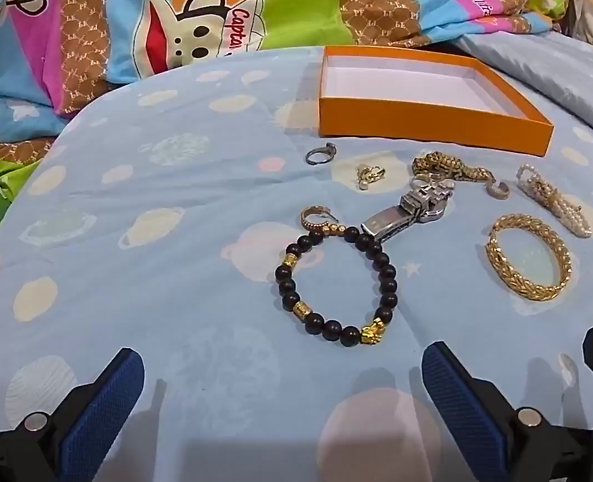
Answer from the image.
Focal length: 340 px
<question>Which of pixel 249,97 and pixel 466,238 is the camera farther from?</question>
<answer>Pixel 249,97, by depth.</answer>
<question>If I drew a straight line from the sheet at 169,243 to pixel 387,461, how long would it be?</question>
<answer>Around 156 millimeters, point to point.</answer>
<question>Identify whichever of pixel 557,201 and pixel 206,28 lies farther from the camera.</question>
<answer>Pixel 206,28 is the more distant one.</answer>
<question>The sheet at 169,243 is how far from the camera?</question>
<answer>Roughly 185 millimeters.</answer>
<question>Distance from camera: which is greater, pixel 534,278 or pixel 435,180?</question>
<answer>Pixel 435,180 is deeper.</answer>
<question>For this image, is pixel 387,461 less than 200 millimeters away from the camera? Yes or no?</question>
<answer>Yes</answer>
